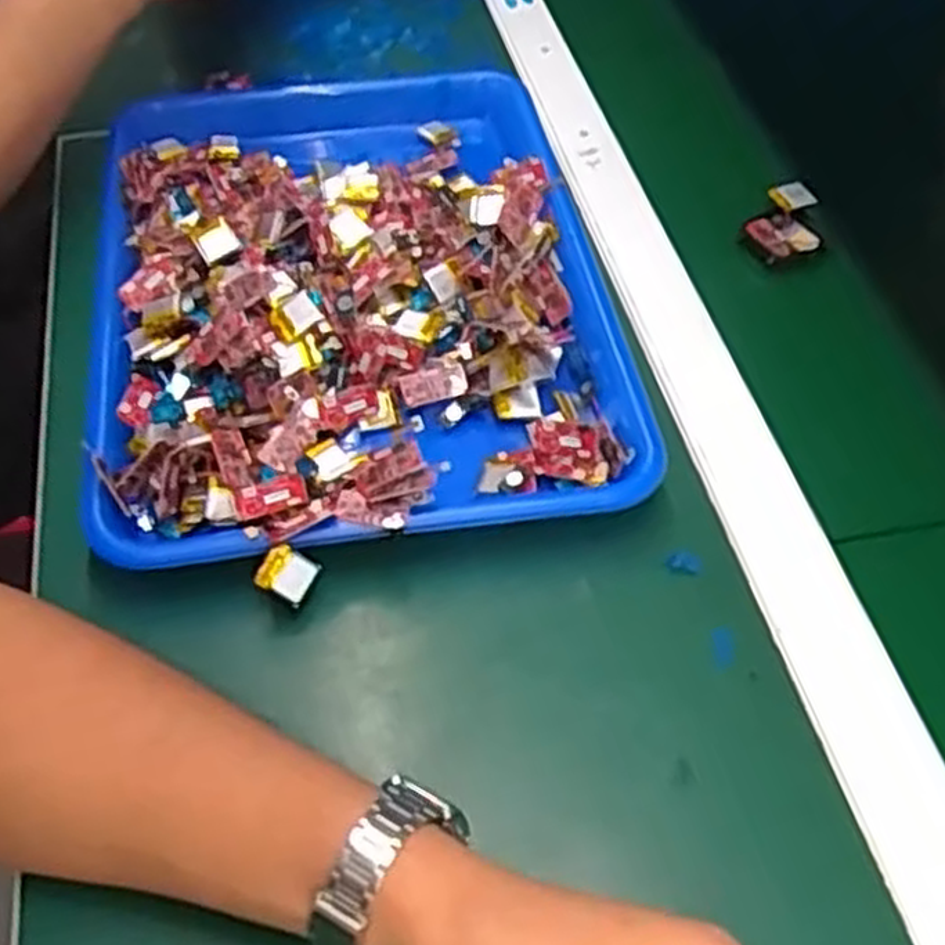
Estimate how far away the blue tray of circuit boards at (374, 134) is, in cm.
54.1
